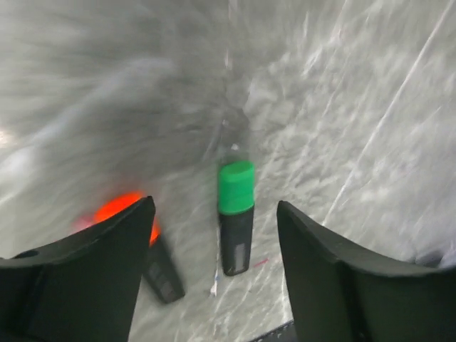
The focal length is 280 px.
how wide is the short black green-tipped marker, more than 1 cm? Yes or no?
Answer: Yes
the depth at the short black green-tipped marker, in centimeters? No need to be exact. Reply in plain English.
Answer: Around 18 cm.
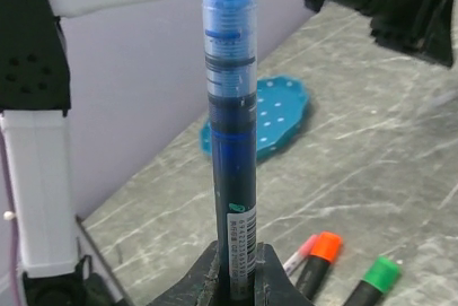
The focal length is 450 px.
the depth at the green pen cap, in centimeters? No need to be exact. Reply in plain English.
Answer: Around 45 cm.
